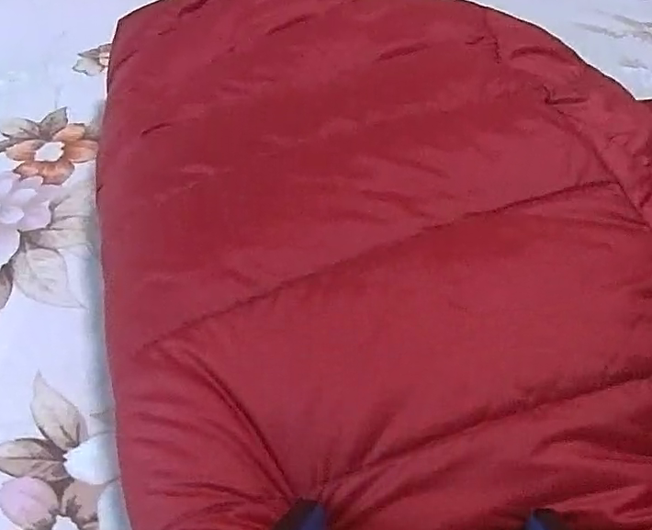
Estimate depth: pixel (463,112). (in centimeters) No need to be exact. 20 cm
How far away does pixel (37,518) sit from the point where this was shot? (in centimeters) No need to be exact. 17 cm
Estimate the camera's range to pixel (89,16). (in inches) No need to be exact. 18 in
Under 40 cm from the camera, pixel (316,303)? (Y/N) Y
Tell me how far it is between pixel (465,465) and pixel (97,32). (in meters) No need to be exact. 0.42 m
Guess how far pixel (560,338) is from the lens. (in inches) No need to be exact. 6 in
